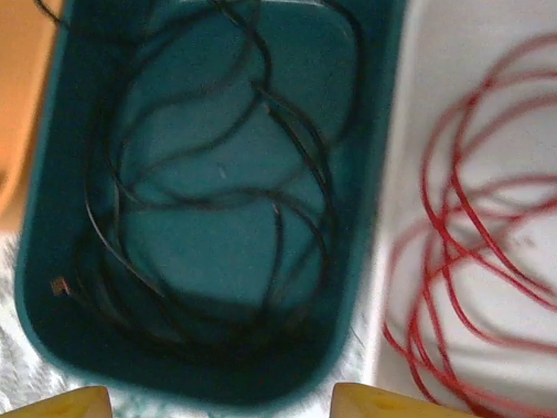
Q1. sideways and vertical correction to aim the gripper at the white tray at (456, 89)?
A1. You'd go 13.1 centimeters right and 4.9 centimeters up.

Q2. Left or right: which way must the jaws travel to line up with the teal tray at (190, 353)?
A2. Easy: left.

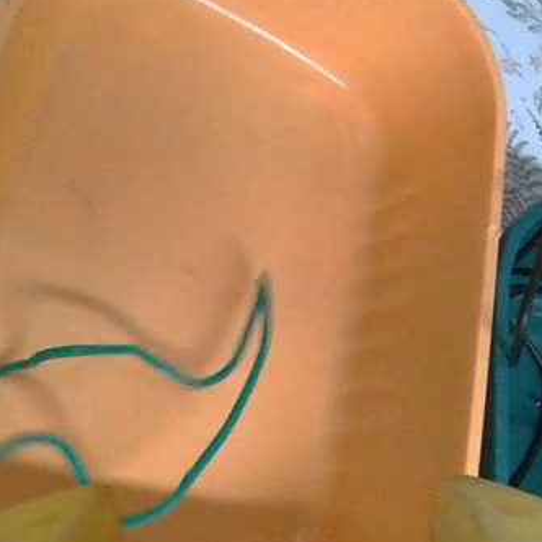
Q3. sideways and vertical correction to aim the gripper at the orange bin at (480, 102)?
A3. You'd go 7.5 centimeters right and 3.0 centimeters up.

